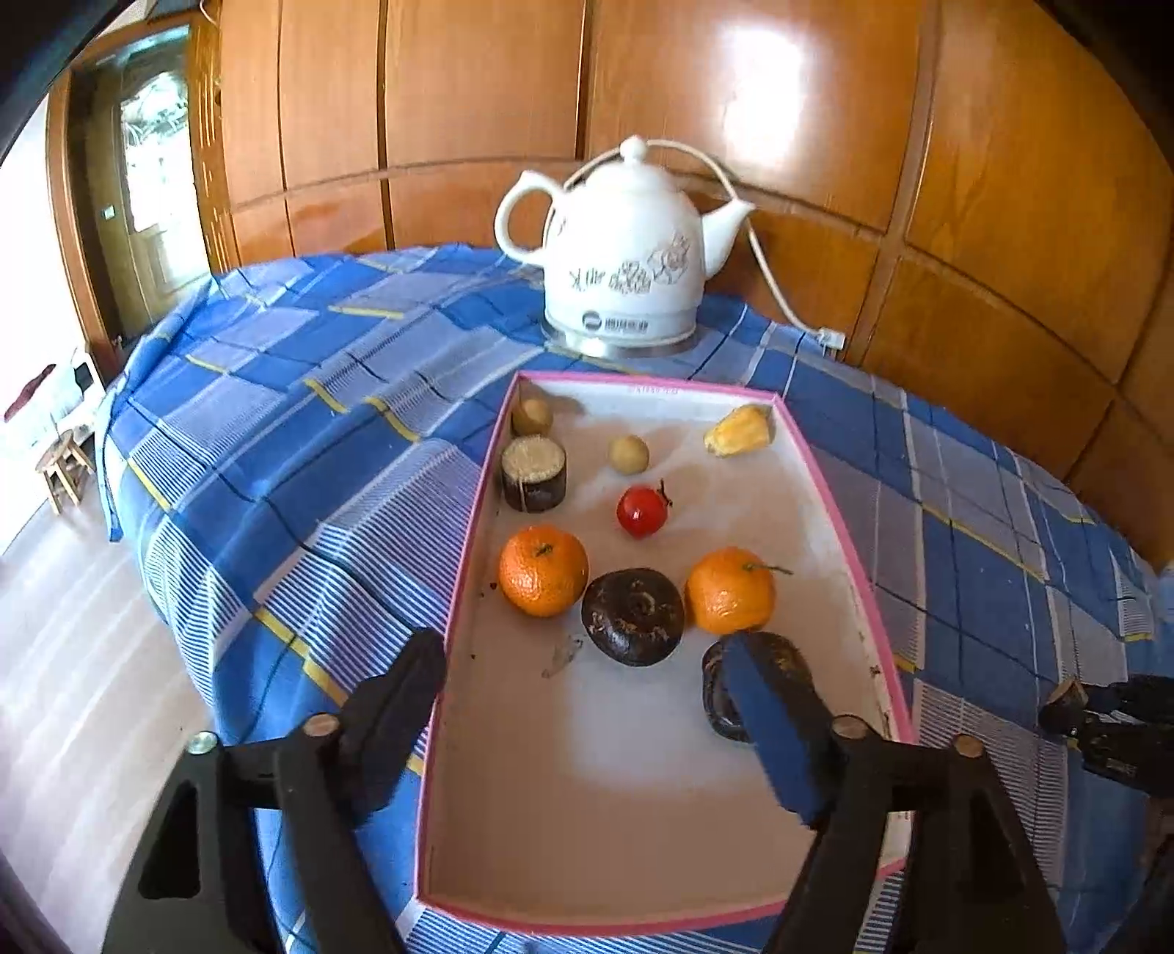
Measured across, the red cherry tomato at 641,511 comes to 3 centimeters.
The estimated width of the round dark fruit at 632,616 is 4 centimeters.
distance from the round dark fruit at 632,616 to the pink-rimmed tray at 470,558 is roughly 8 centimeters
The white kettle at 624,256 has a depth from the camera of 32 centimeters.
